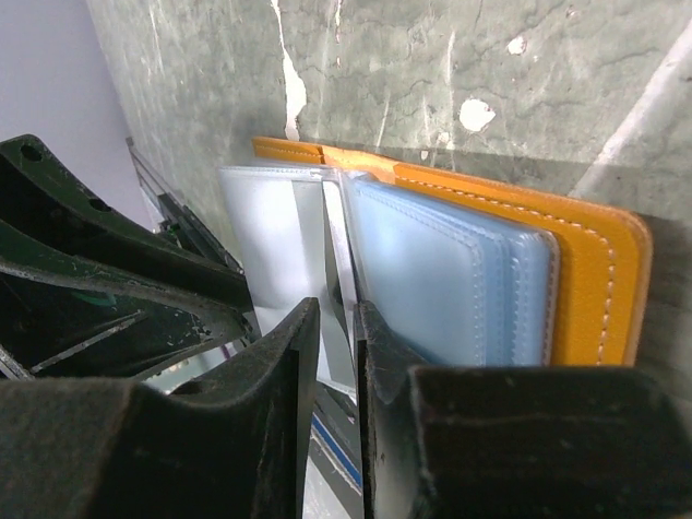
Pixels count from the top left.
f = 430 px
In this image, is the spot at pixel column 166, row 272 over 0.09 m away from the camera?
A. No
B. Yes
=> B.
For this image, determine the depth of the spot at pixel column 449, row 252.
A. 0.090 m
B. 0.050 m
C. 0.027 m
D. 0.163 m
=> A.
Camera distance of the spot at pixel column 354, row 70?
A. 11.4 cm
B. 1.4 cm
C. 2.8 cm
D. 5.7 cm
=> A.
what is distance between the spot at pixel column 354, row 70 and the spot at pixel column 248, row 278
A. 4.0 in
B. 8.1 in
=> A.
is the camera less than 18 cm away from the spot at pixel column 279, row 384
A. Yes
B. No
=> A.
